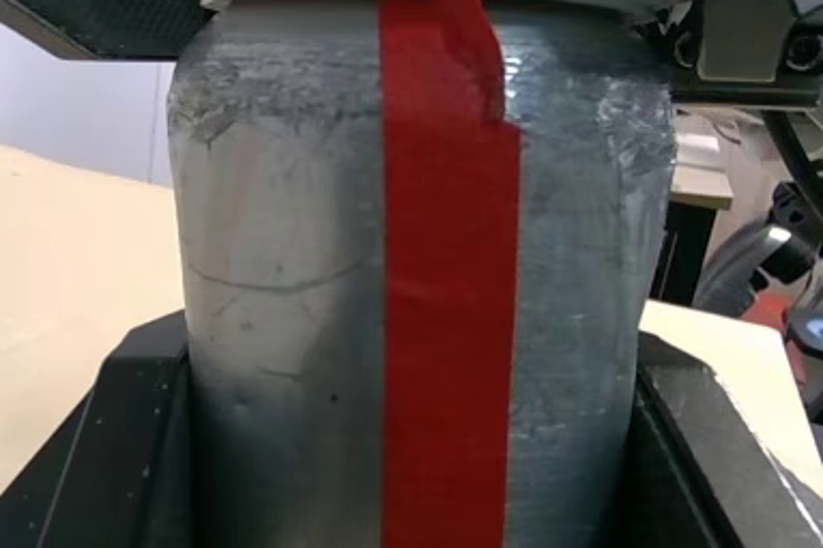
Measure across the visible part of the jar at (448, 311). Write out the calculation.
Real size ≈ 3.8 cm
Edge pixels: (185, 311), (639, 311)
Size in pixels = 639 − 185 = 454 px
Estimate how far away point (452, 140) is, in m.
0.06
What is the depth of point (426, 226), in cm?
6.2
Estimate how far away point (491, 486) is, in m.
0.07
